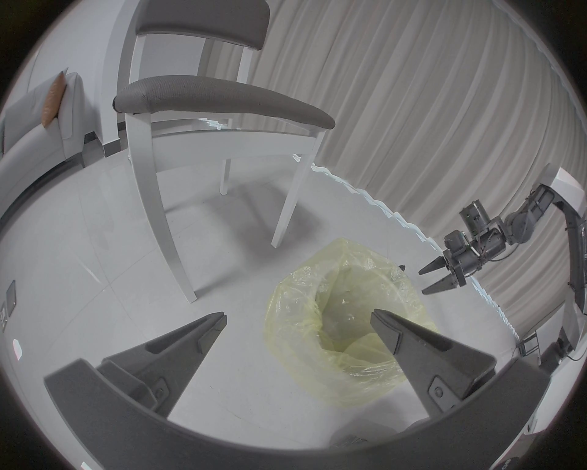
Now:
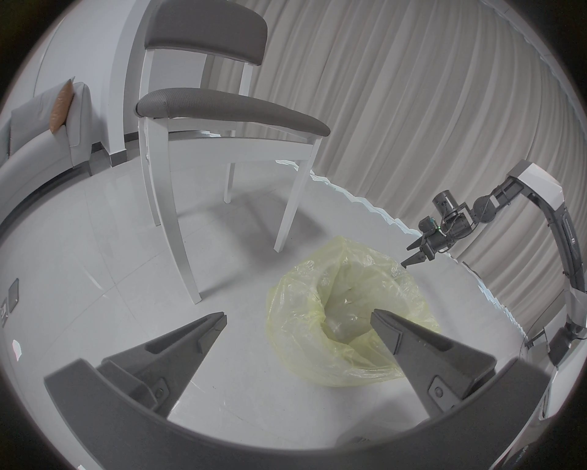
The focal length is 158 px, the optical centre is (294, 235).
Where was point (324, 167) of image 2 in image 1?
[325, 157]
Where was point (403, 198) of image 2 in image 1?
[403, 193]
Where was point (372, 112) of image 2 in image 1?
[376, 103]
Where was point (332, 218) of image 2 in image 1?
[331, 212]
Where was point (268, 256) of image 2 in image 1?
[265, 252]
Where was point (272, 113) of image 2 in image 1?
[271, 103]
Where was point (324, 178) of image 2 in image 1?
[324, 168]
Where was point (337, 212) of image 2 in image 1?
[337, 205]
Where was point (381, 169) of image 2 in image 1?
[382, 162]
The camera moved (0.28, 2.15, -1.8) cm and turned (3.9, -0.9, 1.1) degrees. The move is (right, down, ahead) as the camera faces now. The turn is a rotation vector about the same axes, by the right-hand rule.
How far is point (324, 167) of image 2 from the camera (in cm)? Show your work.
In image 1: (325, 157)
Lens distortion: small
Without the rotation = (325, 157) rotated by (-3.9, 0.9, -1.1) degrees = (325, 169)
Shift in y = 169 - 167 = 2 px, too small to triangulate
Depth by eye: about 131.9 cm
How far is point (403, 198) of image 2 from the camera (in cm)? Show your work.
In image 1: (403, 193)
Lens distortion: too large to triangulate
Depth by eye: about 112.7 cm
